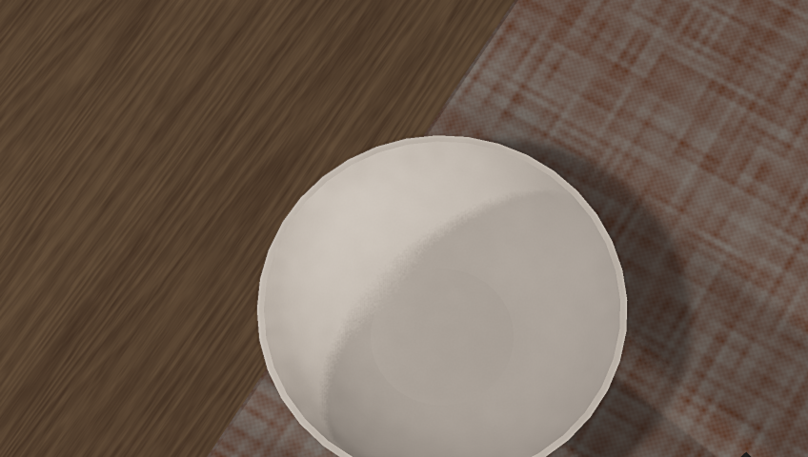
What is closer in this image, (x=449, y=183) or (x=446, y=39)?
(x=449, y=183)

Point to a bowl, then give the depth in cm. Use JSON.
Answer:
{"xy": [442, 304], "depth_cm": 82.7}

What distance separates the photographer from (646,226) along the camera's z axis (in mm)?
843

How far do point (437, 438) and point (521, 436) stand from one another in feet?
0.128

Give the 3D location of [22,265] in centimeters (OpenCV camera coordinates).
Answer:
(-34.2, 3.3, 159.2)

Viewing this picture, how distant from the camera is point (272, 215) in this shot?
1.603m

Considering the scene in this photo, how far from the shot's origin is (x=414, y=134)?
1629 mm

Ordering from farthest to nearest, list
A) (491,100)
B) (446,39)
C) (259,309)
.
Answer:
(446,39) → (491,100) → (259,309)

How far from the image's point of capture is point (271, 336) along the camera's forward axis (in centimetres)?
78.1

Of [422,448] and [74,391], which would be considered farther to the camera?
[74,391]

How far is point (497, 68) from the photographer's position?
0.874 metres

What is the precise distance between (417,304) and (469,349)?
0.033 m

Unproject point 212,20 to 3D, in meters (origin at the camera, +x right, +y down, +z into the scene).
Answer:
(-0.181, -0.196, 1.675)

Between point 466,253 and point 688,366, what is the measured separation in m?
0.115

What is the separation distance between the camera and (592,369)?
0.785m

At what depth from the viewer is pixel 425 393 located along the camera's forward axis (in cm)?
81.2

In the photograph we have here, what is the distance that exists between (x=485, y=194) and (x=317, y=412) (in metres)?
0.130

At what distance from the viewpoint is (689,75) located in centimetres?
87.1
